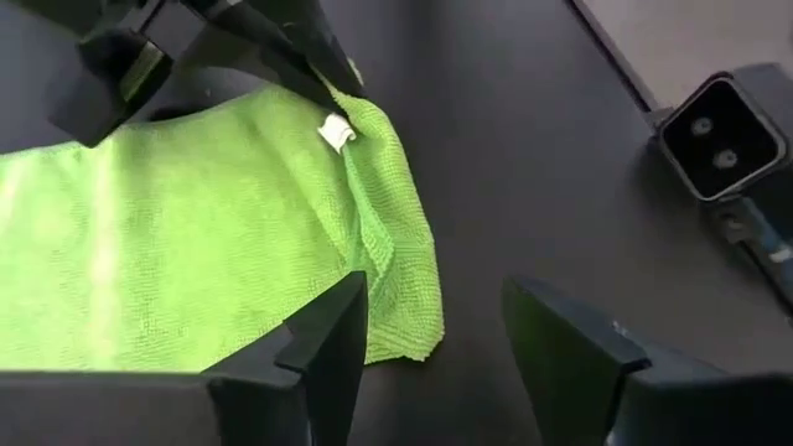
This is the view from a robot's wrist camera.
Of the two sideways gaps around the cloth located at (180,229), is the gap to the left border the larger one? no
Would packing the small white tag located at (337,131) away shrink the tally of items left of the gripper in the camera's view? yes
